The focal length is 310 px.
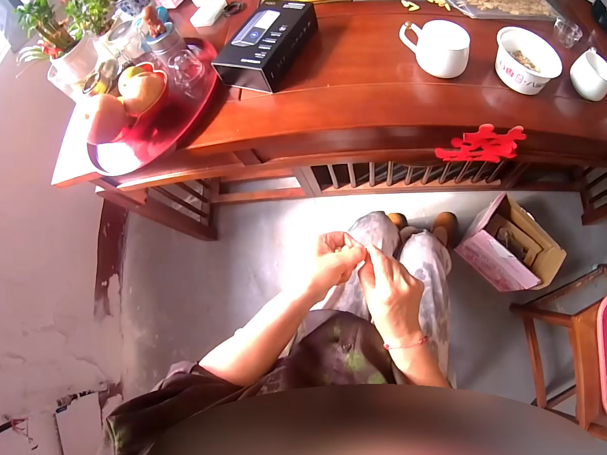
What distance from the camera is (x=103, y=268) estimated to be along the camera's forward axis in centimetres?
113.0

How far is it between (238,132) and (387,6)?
38.9 centimetres

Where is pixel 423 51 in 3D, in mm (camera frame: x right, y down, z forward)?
(179, -274, 395)

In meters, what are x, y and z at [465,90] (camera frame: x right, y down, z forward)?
(0.249, -0.218, 0.403)

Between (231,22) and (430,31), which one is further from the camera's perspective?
(231,22)

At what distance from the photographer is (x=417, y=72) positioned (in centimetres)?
44.2

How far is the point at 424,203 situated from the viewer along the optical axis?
106.8 cm

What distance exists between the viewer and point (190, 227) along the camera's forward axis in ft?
3.377

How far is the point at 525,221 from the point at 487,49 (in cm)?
63.1

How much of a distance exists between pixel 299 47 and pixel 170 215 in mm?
651

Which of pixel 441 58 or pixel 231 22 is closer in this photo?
pixel 441 58

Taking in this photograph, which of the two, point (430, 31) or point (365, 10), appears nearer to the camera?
point (430, 31)

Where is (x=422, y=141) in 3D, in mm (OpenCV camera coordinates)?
(290, -216, 707)

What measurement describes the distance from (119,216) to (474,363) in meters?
1.596

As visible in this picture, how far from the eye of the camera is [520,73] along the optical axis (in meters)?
0.341

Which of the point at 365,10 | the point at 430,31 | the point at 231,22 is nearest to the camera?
the point at 430,31

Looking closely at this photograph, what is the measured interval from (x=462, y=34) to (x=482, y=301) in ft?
2.979

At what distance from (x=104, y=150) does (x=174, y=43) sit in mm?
293

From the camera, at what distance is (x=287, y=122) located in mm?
438

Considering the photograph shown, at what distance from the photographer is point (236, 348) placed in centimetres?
38.3

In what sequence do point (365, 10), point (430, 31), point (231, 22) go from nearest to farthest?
point (430, 31) → point (365, 10) → point (231, 22)

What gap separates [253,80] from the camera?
0.447 m

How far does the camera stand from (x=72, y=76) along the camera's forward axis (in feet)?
1.645
